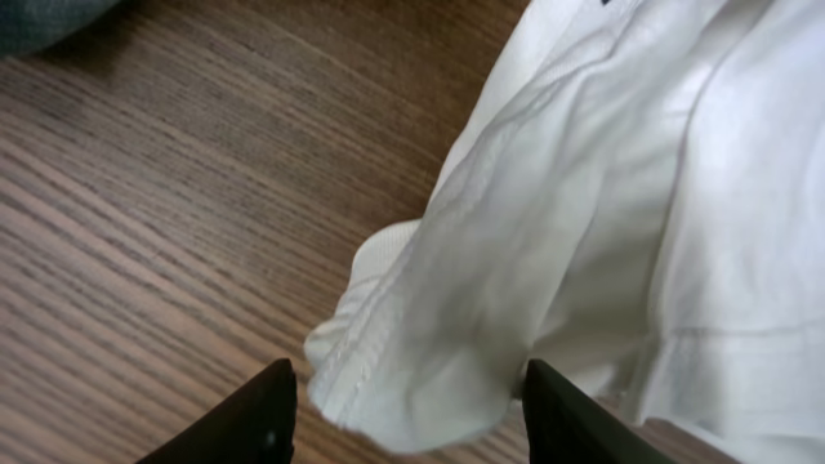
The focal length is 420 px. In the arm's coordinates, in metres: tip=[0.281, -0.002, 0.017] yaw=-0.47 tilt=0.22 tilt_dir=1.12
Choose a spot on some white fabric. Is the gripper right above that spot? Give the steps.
White fabric: pixel (611, 251)
Where the gripper would land: (409, 353)
Gap right in the picture ≈ 0.054 m
Gap up in the picture ≈ 0.024 m
Picture right, in the arm's axes = (cos(yaw), sin(yaw)) = (cos(-0.47), sin(-0.47)) = (0.892, -0.453)
Picture up, in the arm's axes = (-sin(yaw), cos(yaw)) = (0.453, 0.892)
Move = gap right · picture right + gap up · picture up = 0.054 · (0.892, -0.453) + 0.024 · (0.453, 0.892) = (0.059, -0.003) m
Target = tip + move = (0.281, -0.002) + (0.059, -0.003) = (0.340, -0.005) m
Distance to move = √(0.059² + (-0.003)²) = 0.059 m
Lined up (within 0.02 m)? 0.059 ≥ 0.02, so no
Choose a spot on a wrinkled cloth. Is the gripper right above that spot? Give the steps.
Wrinkled cloth: pixel (39, 21)
Where the gripper would land: (409, 353)
Gap right in the picture ≈ -0.079 m
Gap up in the picture ≈ 0.076 m
Picture right, in the arm's axes = (cos(yaw), sin(yaw)) = (cos(-0.47), sin(-0.47)) = (0.892, -0.453)
Picture up, in the arm's axes = (-sin(yaw), cos(yaw)) = (0.453, 0.892)
Move = gap right · picture right + gap up · picture up = -0.079 · (0.892, -0.453) + 0.076 · (0.453, 0.892) = (-0.036, 0.104) m
Target = tip + move = (0.281, -0.002) + (-0.036, 0.104) = (0.245, 0.102) m
Distance to move = √((-0.036)² + 0.104²) = 0.110 m
Lined up (within 0.02 m)? 0.110 ≥ 0.02, so no
